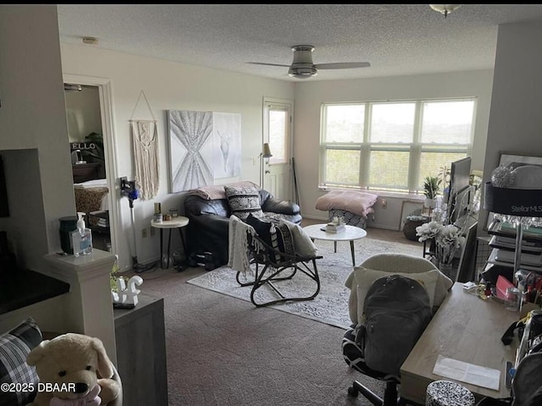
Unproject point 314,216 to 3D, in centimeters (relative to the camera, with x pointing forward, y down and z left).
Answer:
(712, 25, -78)

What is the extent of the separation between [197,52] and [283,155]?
10.3 ft

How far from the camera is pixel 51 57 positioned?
150 cm

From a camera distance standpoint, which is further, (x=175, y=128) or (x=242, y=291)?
(x=175, y=128)

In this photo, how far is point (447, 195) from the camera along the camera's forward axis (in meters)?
3.44

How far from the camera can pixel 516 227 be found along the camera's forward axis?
2412 millimetres

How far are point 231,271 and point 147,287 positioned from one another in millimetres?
933

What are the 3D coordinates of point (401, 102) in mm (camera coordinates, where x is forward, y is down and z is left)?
(6066, -1556, -2024)

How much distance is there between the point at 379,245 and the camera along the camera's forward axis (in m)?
5.50

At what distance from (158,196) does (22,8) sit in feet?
11.2

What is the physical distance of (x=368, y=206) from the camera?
6.08 meters

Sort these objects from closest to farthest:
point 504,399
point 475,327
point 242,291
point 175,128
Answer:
point 504,399 → point 475,327 → point 242,291 → point 175,128

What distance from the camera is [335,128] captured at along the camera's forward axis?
22.1 ft

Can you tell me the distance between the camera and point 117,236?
4.32m

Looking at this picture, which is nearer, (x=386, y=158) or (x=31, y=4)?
(x=31, y=4)

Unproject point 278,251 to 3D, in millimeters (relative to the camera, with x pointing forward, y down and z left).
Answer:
(3531, 438, -65)

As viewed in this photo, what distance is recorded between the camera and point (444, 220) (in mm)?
3379

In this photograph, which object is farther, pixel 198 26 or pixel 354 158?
pixel 354 158

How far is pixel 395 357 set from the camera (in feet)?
6.05

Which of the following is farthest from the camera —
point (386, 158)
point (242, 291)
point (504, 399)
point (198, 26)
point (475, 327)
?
point (386, 158)

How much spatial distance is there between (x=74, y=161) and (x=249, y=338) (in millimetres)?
4631

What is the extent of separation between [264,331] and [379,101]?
4.41 meters

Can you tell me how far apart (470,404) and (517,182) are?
1394 mm
